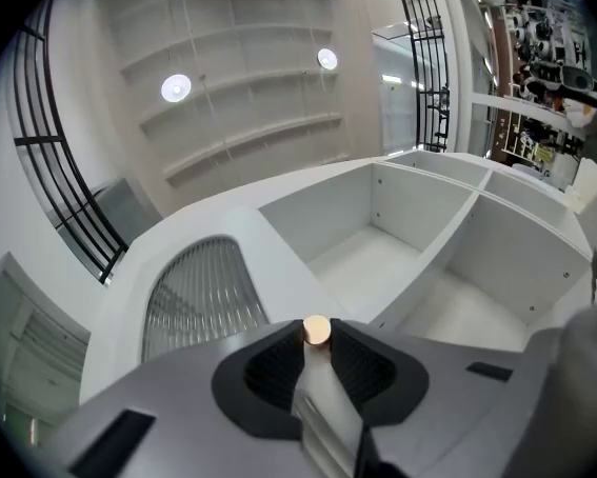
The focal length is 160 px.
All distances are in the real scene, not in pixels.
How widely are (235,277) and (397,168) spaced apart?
48.0 centimetres

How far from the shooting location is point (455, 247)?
0.280m

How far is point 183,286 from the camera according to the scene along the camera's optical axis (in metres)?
0.203

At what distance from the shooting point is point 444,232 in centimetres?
16.8

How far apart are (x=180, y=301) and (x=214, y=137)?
3940 millimetres

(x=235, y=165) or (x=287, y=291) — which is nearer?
(x=287, y=291)

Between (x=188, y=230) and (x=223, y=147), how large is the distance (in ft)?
9.760

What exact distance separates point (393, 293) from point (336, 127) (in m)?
5.069

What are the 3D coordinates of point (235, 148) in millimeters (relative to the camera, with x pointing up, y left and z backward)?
(2032, 1448, -3250)

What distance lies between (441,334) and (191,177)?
13.994 ft

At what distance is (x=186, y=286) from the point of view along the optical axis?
20.2cm

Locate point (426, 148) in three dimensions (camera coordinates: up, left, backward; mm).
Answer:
(2350, -3200, -2998)

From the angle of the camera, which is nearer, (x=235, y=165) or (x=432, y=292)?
(x=432, y=292)

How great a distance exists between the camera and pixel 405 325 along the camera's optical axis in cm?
28.5

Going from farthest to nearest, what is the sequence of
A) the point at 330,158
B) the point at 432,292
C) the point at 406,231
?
the point at 330,158 → the point at 406,231 → the point at 432,292

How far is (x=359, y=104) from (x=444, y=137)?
2347 millimetres

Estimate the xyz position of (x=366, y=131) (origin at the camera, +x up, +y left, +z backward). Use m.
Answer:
(3.036, -1.838, -3.706)

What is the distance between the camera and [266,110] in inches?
121.36

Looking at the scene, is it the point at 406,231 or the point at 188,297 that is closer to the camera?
the point at 188,297

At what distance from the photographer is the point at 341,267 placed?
0.465 metres

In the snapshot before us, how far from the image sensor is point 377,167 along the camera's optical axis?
1.458 ft

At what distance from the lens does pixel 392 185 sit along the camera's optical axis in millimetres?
429

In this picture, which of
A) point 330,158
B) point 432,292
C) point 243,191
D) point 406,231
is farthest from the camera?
point 330,158
